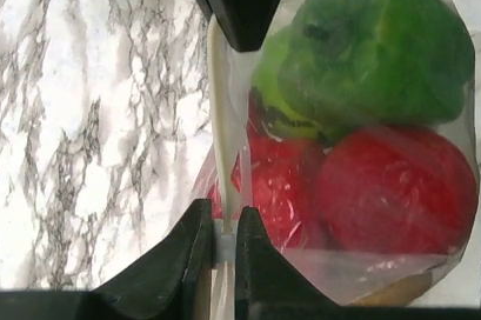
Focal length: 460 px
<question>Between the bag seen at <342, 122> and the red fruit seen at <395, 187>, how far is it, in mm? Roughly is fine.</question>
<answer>around 35 mm</answer>
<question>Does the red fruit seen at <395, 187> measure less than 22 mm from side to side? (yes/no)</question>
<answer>no</answer>
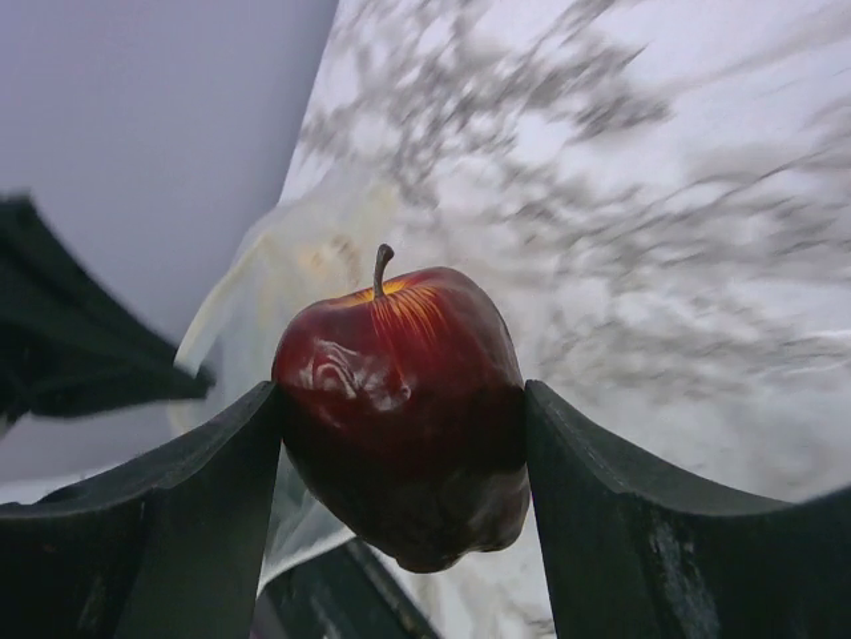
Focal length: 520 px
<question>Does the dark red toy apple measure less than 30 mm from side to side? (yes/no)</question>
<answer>no</answer>
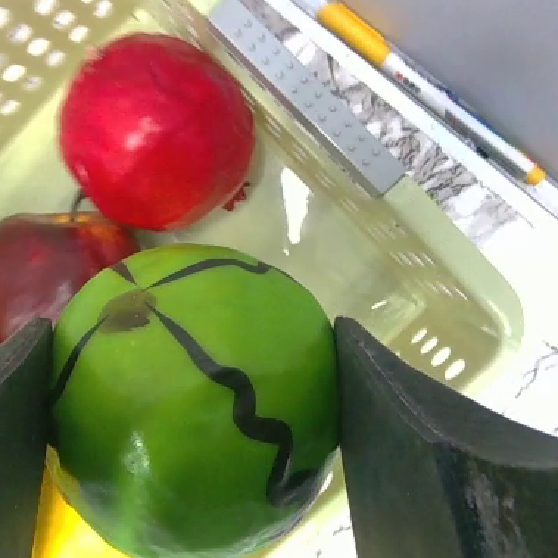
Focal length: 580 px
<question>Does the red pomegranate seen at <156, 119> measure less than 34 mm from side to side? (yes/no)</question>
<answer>no</answer>
